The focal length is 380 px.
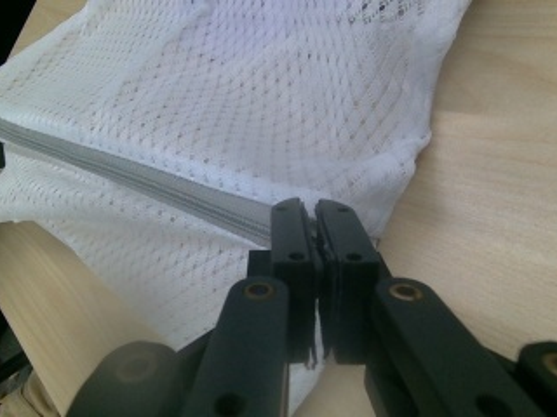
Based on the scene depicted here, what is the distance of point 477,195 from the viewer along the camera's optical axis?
0.14m

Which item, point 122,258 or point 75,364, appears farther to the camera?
point 75,364

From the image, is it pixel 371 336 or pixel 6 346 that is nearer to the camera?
pixel 371 336

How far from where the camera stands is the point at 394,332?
2.38 inches

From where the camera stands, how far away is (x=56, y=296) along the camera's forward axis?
27.1 cm

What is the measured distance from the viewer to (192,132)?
0.17 meters

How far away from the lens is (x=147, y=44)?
227 millimetres

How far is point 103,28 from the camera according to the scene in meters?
0.26

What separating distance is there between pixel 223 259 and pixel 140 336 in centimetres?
9.5

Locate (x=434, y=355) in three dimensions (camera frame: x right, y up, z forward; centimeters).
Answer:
(2.2, -2.1, 5.3)

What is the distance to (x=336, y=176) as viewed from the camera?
0.445ft

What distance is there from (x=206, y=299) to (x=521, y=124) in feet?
0.45

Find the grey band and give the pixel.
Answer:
(124,178)

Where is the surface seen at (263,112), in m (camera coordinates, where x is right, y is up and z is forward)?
(-0.007, 0.045, 0.177)

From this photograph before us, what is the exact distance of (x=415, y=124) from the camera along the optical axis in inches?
5.63

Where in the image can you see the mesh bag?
(239,96)

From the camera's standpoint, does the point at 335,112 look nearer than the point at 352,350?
No

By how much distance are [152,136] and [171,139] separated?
1.0 centimetres
